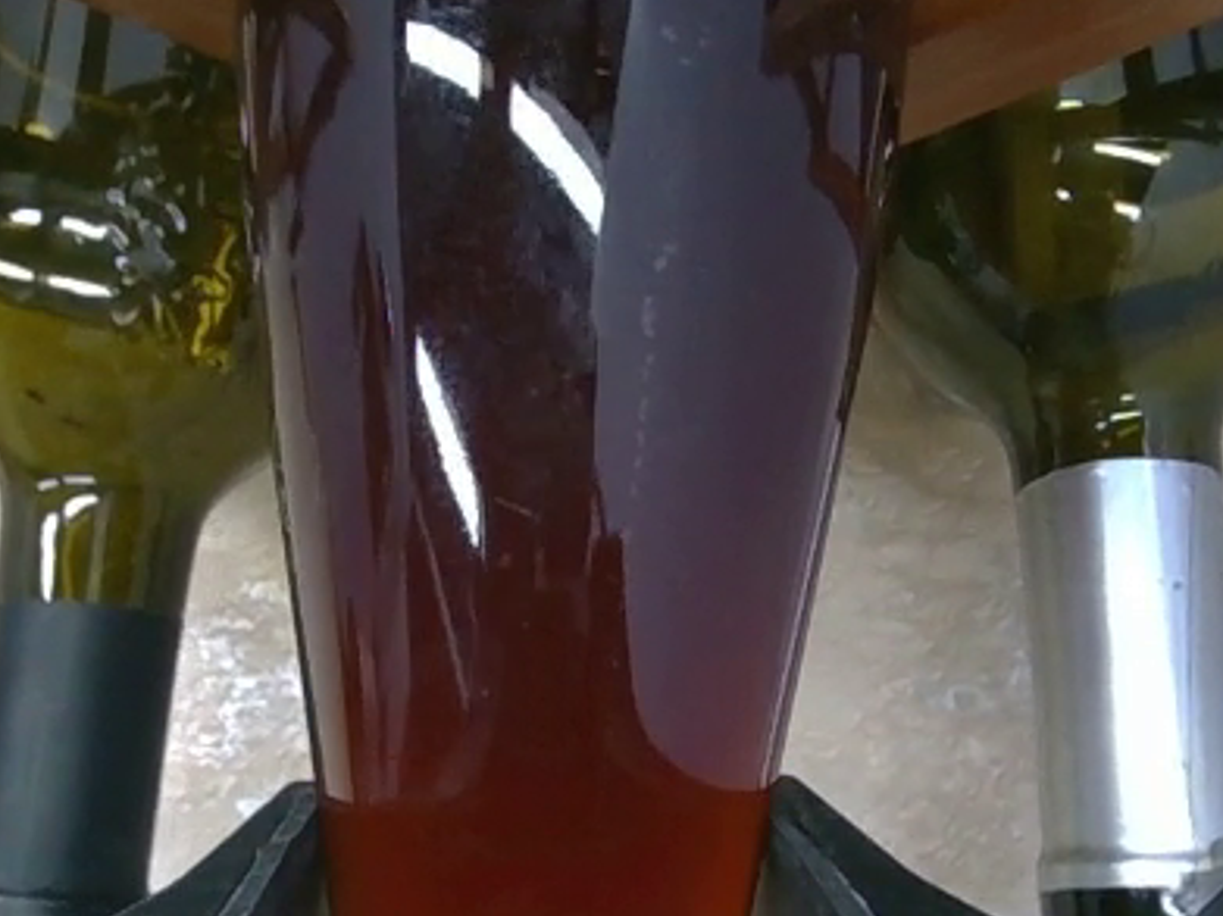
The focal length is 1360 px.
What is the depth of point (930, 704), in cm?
27.2
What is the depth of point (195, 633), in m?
0.286
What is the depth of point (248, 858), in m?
0.111
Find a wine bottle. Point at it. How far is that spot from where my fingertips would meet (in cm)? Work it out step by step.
Where the fingertips would meet: pixel (547, 811), depth ≈ 14.6 cm
Wine bottle: pixel (564, 273), depth ≈ 11.2 cm
Ahead = object depth - fingertip depth = 11.2 - 14.6 = -3.4 cm
Right of the fingertips ≈ 0.2 cm
Down from the fingertips ≈ -5.3 cm
Straight-line distance = sqrt(ahead^2 + right^2 + down^2) = sqrt((-3.4)^2 + 0.2^2 + (-5.3)^2) = 6.3 cm
